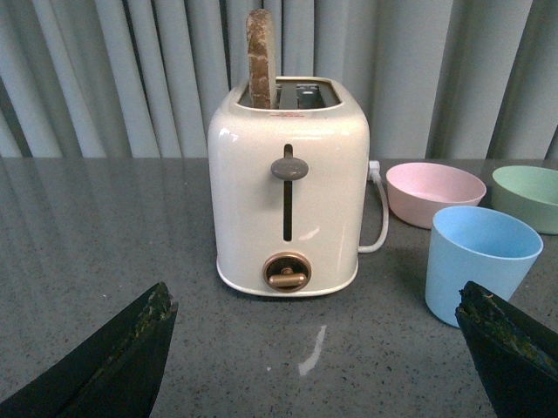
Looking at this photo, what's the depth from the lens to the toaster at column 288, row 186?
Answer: The depth is 235 mm.
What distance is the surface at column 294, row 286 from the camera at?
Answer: It's 276 mm away.
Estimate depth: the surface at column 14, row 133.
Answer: Looks like 626 mm.
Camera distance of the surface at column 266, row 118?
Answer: It's about 238 mm away.
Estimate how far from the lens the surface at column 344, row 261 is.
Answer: Close to 285 mm.
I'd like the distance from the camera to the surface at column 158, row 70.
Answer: About 545 mm from the camera.
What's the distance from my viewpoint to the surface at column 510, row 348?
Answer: About 79 mm from the camera.
